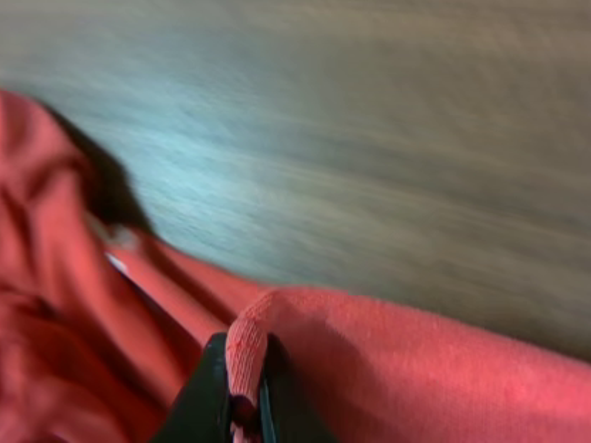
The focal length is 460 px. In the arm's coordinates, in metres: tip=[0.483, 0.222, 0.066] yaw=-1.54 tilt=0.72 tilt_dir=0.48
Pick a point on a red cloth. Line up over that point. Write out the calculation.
Red cloth: pixel (47, 323)
Where the gripper would land: (306, 333)
Gap right in the image ≈ -0.103 m
Gap up in the image ≈ -0.001 m
Image right, in the arm's axes = (cos(yaw), sin(yaw)) = (cos(-1.54), sin(-1.54)) = (0.031, -1.000)
Image up, in the arm's axes = (-sin(yaw), cos(yaw)) = (1.000, 0.031)
Move = gap right * image right + gap up * image up = -0.103 * (0.031, -1.000) + (-0.001) * (1.000, 0.031) = (-0.004, 0.103) m
Target = tip + move = (0.483, 0.222) + (-0.004, 0.103) = (0.479, 0.325) m
Distance to move = sqrt((-0.004)^2 + 0.103^2) = 0.103 m
Lined up before moving (within 0.02 m)? 0.103 >= 0.02, so no
